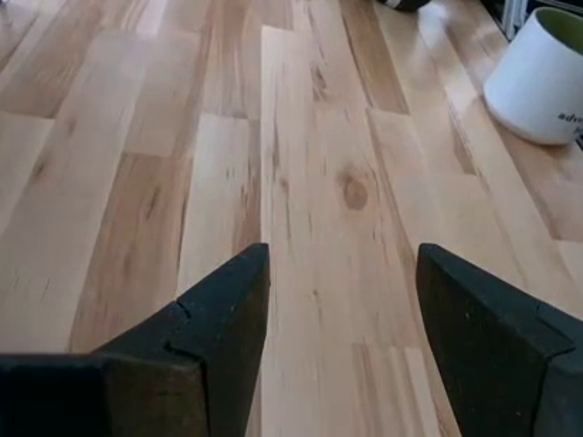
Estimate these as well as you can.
<question>How far is the olive-lined mug seen at 556,75 from where the picture was taken? Roughly is fine.</question>
<answer>0.38 m</answer>
<question>The gripper needs to line up with the olive-lined mug seen at 556,75; what side-to-side move does that take? Roughly is fine.</question>
<answer>0.19 m to the right</answer>
<question>Does pointing the jaws straight at the olive-lined mug seen at 556,75 require an upward or a downward shift in the gripper camera image?</question>
<answer>up</answer>
